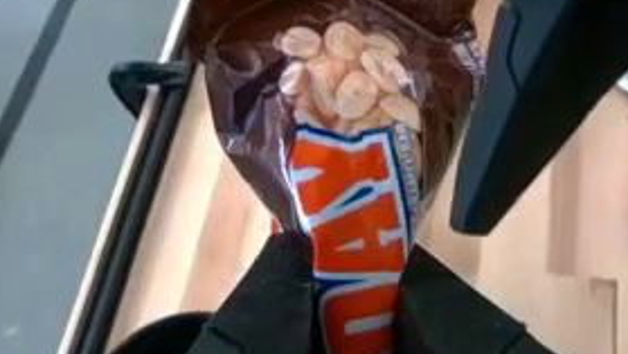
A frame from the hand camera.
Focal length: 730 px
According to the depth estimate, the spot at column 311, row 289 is 8.8 centimeters from the camera.
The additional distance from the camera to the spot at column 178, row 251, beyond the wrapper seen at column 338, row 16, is 49.4 centimeters.
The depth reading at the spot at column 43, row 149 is 184.6 centimeters.
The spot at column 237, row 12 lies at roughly 8.7 centimeters from the camera.
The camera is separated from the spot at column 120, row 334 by 56.3 centimeters.
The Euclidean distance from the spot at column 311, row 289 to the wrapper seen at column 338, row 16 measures 3.4 centimeters.
